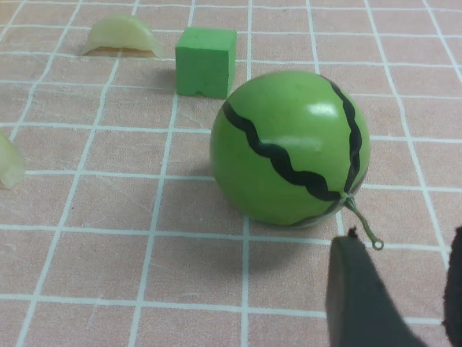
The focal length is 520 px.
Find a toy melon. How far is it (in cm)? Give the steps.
Position in the image: (290, 150)
Edge pixels: (280, 71), (300, 227)
Apparent size = √((300 - 280)² + (227 - 71)²) = 157 px
True size ≈ 7.3 cm
Distance from the camera = focal length · true size / apparent size = 520 · 7.3 / 157 = 24.2 cm
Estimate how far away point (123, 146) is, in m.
0.321
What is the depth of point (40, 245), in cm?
26.9
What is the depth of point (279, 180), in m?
0.227
